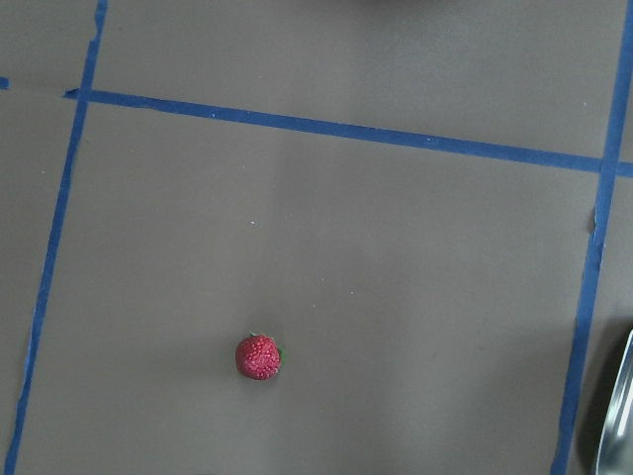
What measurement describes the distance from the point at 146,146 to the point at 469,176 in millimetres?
246

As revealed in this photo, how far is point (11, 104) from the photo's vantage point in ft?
1.242

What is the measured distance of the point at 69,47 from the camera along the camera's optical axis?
37.3cm

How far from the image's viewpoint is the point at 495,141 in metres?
0.322

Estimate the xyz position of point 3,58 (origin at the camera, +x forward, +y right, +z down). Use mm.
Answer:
(382, -264, -149)

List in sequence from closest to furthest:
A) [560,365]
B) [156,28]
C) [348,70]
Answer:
[560,365]
[348,70]
[156,28]

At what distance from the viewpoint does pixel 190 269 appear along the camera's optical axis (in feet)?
1.148

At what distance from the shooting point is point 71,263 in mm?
364

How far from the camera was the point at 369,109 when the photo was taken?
1.102ft

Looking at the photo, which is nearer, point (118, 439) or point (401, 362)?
point (401, 362)

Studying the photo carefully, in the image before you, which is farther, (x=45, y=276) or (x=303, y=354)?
(x=45, y=276)

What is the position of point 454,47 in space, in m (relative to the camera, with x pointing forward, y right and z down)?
(0.329, 0.098, -0.136)

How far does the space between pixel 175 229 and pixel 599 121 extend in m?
0.315

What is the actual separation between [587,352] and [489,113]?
177mm

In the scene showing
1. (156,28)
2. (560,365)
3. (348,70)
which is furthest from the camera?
(156,28)

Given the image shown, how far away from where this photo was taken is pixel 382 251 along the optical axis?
0.330 m

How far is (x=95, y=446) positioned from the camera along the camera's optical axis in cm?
35.4

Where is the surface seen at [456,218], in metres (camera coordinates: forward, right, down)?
(0.324, 0.098, -0.013)

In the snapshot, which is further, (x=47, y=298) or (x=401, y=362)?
(x=47, y=298)

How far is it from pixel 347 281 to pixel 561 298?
14.6cm

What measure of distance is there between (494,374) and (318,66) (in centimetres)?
25.4

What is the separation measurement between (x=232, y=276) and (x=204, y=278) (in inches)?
0.89

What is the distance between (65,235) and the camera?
1.200 ft
